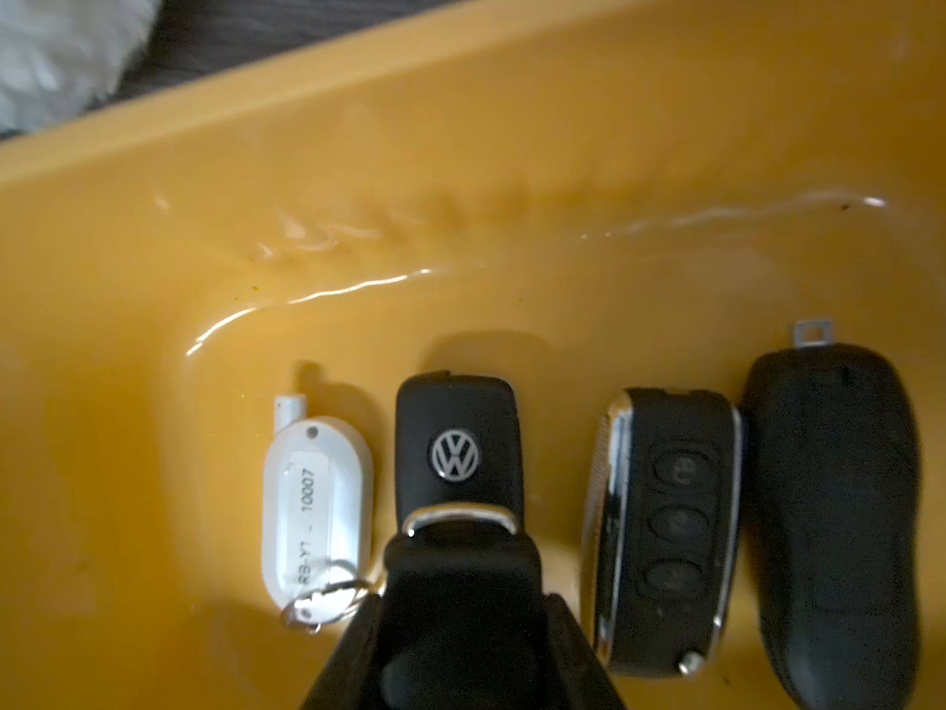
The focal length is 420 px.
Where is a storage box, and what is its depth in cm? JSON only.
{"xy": [477, 162], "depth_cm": 8.0}
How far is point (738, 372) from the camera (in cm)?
10.6
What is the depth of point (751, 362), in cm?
10.4
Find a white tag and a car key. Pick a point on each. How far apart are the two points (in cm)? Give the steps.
White tag: at (316, 503), depth ≈ 11.0 cm
Car key: at (455, 445), depth ≈ 9.8 cm
Gap across the image ≈ 4.1 cm
Depth gap = 11.0 − 9.8 = 1.2 cm
Straight-line distance = √(gap across the image² + depth gap²) = √(4.1² + 1.2²) = 4.3 cm
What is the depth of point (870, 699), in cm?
8.9
